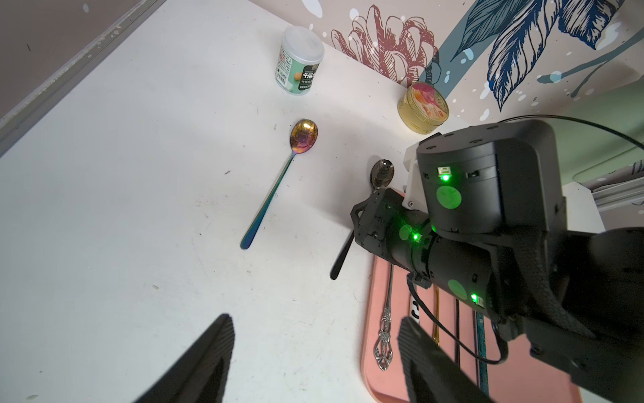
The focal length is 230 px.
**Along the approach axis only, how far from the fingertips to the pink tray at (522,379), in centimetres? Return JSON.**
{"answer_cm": 12.2}

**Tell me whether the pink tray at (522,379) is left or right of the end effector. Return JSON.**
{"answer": "right"}

